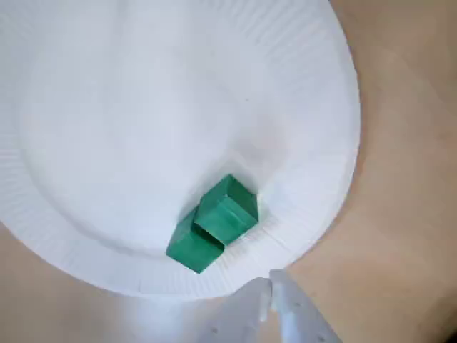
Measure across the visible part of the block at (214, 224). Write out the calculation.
Actual size ≈ 5.7 cm
Edge pixels: (178, 261), (248, 191)
Size in the image = √((248 − 178)² + (261 − 191)²) = 99 px
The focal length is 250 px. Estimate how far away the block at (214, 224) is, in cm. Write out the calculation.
Depth = focal length × actual size / size in the image = 250 × 5.7 / 99 = 14.4 cm
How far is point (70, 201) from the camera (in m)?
0.16
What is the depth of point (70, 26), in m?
0.11
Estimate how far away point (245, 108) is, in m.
0.12
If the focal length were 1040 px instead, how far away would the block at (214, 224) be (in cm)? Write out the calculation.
Depth = focal length × actual size / size in the image = 1040 × 5.7 / 99 = 59.9 cm
